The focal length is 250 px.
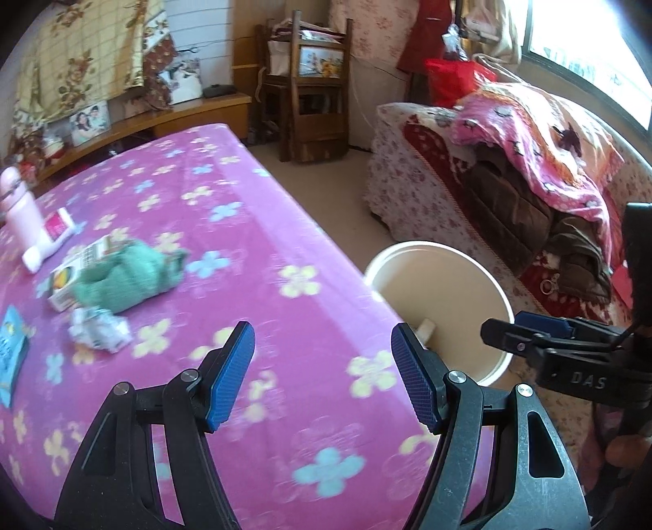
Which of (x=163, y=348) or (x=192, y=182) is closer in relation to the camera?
(x=163, y=348)

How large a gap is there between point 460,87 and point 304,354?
99.3 centimetres

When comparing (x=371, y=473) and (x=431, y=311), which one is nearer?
(x=371, y=473)

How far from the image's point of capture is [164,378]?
0.152 meters

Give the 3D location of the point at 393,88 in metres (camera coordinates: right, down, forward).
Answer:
(0.437, -1.094, 1.216)

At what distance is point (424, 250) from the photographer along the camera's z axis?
41.0cm

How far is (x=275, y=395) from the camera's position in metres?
0.159

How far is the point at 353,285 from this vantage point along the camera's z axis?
0.766 ft

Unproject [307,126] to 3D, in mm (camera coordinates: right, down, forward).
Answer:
(-81, -740, 1181)

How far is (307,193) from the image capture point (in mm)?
1144

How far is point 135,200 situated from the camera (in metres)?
0.307

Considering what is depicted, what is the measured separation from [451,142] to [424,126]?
94mm

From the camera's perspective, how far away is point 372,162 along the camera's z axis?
89.5 centimetres

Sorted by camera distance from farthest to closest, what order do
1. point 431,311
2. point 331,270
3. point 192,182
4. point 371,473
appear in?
point 431,311, point 192,182, point 331,270, point 371,473

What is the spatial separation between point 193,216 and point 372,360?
0.869 feet

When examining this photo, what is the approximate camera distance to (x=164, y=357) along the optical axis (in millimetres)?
164

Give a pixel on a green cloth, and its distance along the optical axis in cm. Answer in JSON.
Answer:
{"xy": [131, 277], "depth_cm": 16.6}

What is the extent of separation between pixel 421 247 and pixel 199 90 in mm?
1532
